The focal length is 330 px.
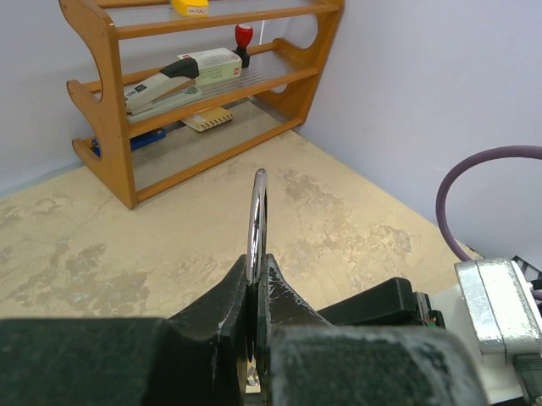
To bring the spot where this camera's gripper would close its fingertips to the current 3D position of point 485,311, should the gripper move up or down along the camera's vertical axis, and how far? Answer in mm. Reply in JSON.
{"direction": "down", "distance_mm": 22}

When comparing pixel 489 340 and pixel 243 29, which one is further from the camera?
pixel 243 29

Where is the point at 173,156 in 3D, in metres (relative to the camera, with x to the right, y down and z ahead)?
(-0.210, -0.103, 0.677)

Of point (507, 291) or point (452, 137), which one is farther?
point (452, 137)

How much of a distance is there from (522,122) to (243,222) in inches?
19.88

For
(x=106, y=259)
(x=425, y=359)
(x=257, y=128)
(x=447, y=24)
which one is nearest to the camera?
(x=425, y=359)

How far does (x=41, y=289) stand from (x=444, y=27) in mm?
753

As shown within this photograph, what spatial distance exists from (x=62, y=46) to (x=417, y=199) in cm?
72.7

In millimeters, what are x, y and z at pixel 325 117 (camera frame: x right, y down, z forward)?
(123, -215, 804)

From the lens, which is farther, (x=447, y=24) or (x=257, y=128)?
(x=257, y=128)

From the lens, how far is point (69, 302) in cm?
44.1

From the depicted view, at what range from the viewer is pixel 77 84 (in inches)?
19.05

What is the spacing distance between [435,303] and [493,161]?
520 millimetres

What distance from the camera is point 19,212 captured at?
1.706 ft

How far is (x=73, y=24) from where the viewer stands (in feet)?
1.296

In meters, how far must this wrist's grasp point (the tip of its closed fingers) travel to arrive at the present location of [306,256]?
0.427

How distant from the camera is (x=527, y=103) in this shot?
533 millimetres

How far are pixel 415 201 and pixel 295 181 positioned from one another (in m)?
0.280

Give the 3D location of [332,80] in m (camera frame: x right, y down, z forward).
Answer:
(0.130, -0.285, 0.748)

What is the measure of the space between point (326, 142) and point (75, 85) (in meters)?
0.551

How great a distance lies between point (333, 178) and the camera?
0.723 m

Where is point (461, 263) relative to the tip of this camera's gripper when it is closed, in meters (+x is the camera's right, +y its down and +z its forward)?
(0.099, 0.003, 0.012)

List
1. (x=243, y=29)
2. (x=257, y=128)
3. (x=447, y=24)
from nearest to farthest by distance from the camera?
(x=447, y=24)
(x=243, y=29)
(x=257, y=128)

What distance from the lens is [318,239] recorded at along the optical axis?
596 mm

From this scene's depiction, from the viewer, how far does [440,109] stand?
0.625 meters

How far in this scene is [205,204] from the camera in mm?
604

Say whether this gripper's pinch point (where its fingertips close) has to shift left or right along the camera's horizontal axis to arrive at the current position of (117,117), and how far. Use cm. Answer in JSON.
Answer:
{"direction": "left", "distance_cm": 19.9}
